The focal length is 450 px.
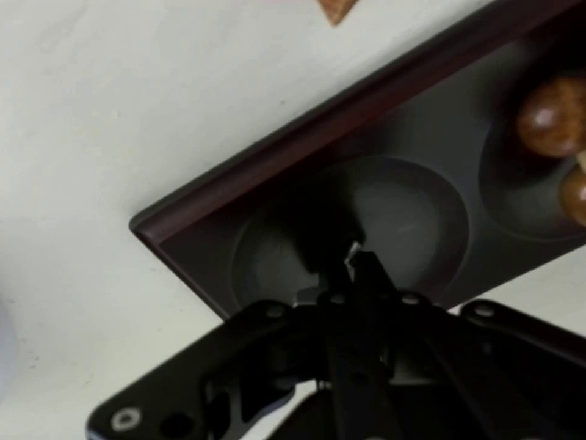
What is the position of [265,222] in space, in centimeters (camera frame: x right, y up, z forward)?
(-0.9, -0.1, 14.7)

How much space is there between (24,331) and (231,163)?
10.9cm

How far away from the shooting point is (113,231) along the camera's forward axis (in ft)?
0.490

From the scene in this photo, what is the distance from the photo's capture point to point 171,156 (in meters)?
0.138

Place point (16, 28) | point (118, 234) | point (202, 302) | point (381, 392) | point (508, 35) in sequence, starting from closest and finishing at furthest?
point (381, 392) < point (16, 28) < point (508, 35) < point (118, 234) < point (202, 302)

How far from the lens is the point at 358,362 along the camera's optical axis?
0.306ft

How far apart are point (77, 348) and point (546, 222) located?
0.192 meters

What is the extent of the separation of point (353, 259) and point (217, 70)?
0.080 m

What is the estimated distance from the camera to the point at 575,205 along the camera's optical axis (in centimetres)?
14.2

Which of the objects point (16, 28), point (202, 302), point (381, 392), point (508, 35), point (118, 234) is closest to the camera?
point (381, 392)

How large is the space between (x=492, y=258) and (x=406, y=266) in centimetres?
3.6

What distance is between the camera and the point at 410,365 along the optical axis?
110 millimetres

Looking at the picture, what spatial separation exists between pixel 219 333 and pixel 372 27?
9.4 cm

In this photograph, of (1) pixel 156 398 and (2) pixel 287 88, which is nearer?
(1) pixel 156 398

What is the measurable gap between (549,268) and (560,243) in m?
0.032

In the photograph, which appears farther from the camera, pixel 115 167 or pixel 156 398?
pixel 115 167

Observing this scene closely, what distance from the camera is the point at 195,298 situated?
178mm

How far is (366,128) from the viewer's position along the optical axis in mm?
135

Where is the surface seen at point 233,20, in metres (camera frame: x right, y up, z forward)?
(-0.016, 0.053, 0.118)

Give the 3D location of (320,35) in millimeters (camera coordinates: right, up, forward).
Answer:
(8, 51, 126)

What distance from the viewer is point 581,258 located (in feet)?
0.691

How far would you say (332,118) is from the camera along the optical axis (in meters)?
0.134

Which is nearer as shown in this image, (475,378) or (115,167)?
(475,378)
